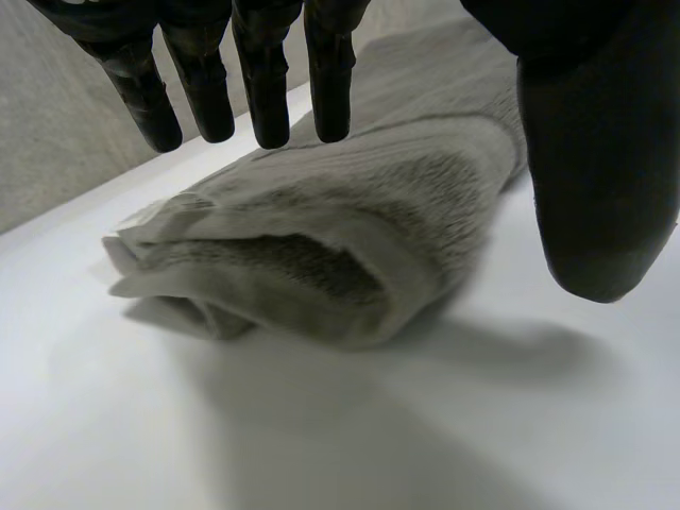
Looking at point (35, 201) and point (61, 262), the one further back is point (35, 201).
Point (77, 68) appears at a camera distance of 56.7 cm.
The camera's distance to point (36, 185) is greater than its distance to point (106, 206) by 11.0 cm.
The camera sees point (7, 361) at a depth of 22.9 cm.
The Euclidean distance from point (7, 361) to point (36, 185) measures 44.2 cm.
